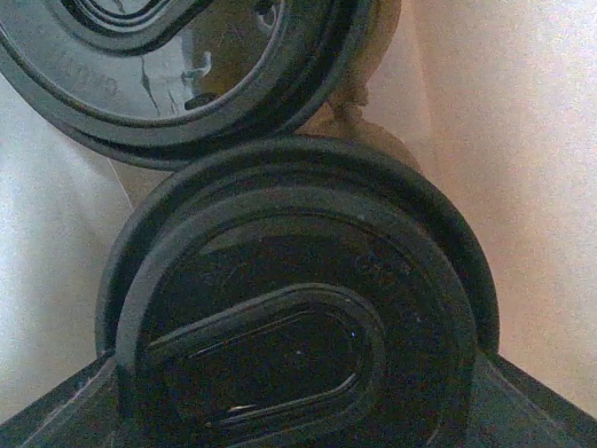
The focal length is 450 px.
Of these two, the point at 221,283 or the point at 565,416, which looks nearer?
the point at 565,416

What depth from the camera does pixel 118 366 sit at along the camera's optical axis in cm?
8.3

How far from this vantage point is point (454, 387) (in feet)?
0.291

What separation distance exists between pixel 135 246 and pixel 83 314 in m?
0.098

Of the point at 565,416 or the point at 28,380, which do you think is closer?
the point at 565,416

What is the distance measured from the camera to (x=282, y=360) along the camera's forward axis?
0.090 metres

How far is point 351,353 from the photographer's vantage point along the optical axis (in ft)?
0.293

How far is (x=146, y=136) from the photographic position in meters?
0.102

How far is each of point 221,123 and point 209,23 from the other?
0.022 meters

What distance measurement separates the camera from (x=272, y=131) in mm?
104

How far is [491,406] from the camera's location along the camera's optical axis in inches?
3.04

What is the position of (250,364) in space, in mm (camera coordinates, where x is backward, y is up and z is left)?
(-90, -28, 10)

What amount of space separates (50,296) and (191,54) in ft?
0.382

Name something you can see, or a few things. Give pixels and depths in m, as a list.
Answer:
- takeout coffee (290, 360): 0.090 m

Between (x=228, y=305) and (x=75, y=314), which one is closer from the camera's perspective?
(x=228, y=305)

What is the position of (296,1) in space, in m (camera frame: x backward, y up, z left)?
(-0.090, 0.045, 0.000)

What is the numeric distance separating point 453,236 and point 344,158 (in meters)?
0.030

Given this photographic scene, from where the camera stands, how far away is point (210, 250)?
0.084m
